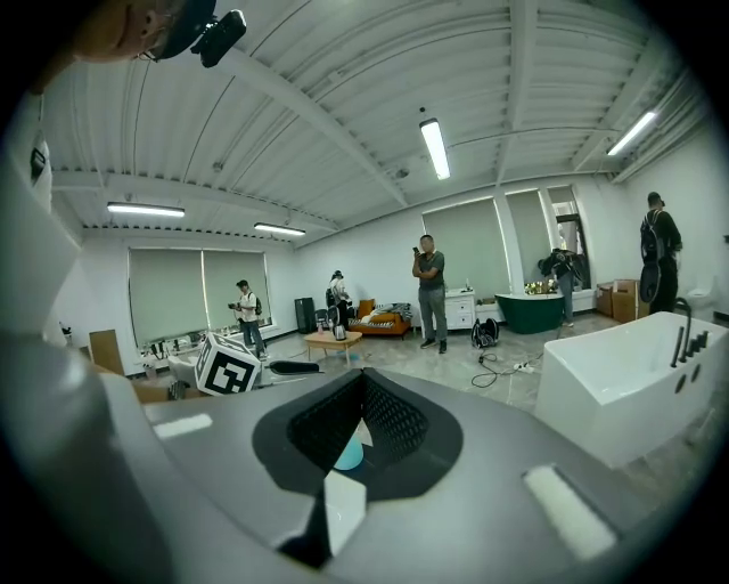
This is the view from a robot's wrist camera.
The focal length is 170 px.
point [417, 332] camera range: 352 centimetres.
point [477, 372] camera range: 169 centimetres.
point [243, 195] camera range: 229 centimetres.
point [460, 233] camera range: 328 centimetres.
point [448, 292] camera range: 316 centimetres.
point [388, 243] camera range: 400 centimetres.
